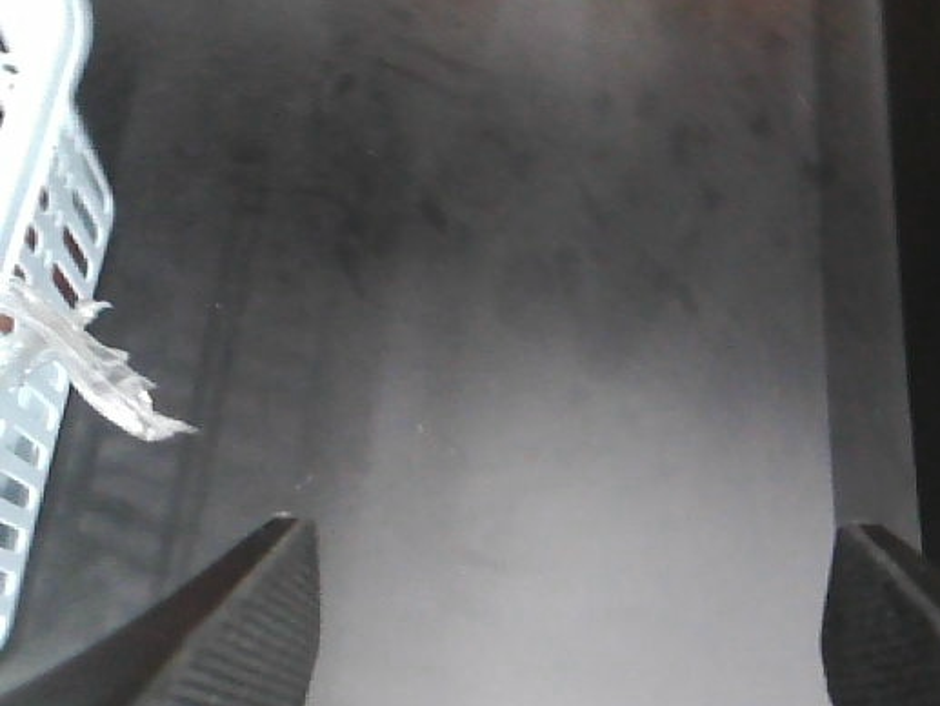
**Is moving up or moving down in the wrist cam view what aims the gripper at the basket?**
Up.

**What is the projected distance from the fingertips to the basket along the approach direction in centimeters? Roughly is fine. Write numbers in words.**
Nineteen centimetres.

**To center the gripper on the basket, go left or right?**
Left.

